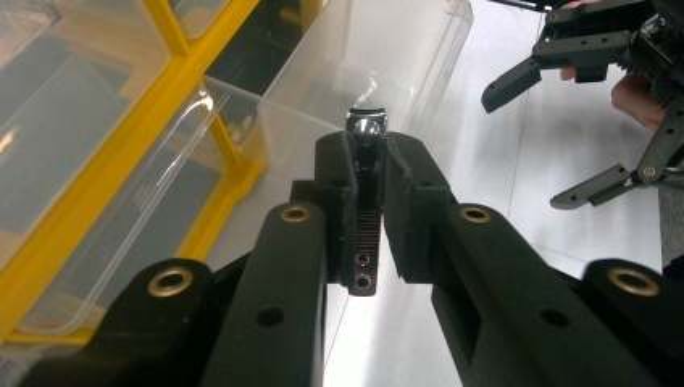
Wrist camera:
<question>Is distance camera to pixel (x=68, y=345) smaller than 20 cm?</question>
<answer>Yes</answer>
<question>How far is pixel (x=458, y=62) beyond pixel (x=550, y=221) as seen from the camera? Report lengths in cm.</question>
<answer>6.6 cm</answer>
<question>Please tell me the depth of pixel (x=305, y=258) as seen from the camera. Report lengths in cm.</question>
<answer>6.7 cm</answer>
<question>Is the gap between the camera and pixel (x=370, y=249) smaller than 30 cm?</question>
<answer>Yes</answer>
